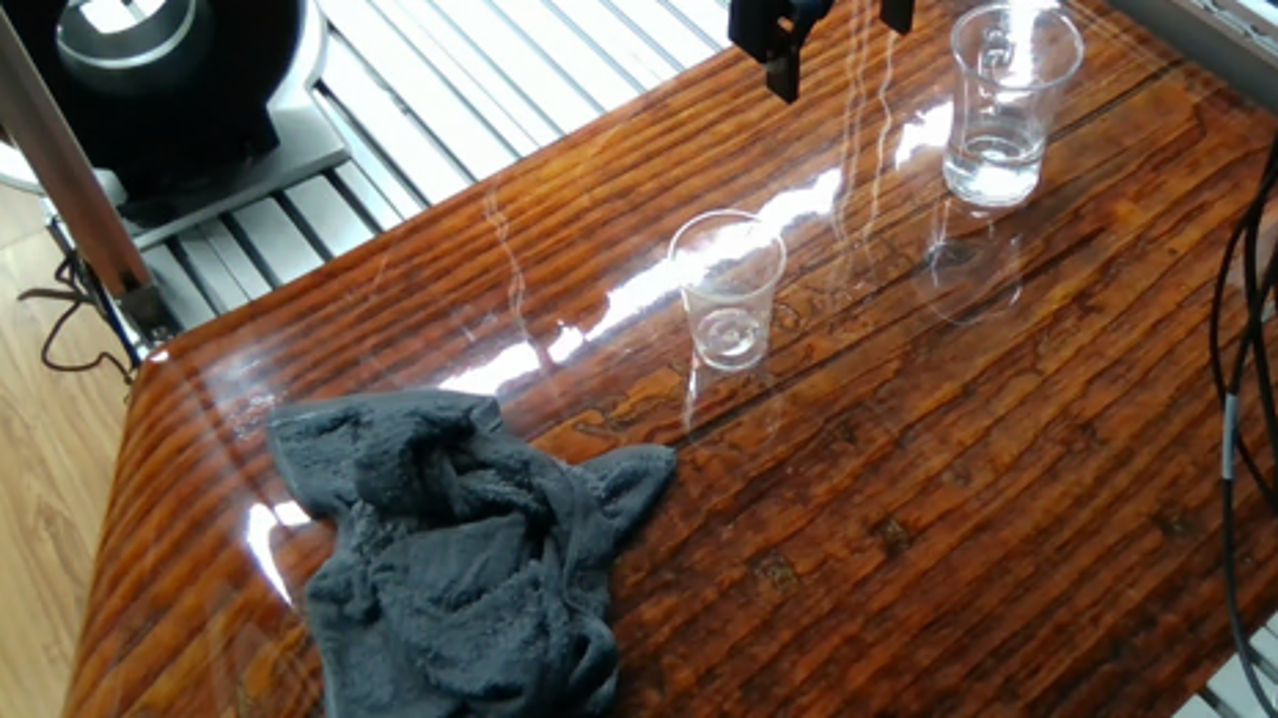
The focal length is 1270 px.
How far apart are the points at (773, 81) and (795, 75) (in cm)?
1.3
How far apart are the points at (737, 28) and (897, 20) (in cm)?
12.3
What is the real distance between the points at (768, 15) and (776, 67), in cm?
4.7
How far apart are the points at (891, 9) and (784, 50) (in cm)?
10.3
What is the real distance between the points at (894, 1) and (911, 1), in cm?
1.4
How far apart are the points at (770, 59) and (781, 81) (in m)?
0.014
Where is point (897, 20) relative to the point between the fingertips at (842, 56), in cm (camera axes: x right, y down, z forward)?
3.3, -2.4, 1.3
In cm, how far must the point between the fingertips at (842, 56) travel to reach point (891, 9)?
4.4
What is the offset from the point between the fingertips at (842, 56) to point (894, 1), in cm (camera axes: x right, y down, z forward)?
3.1, -3.3, 0.5
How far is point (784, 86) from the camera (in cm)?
71.2
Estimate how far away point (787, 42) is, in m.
0.679
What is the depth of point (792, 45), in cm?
68.3
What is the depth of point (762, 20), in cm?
65.3
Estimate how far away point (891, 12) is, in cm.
75.5
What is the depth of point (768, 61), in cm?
70.0
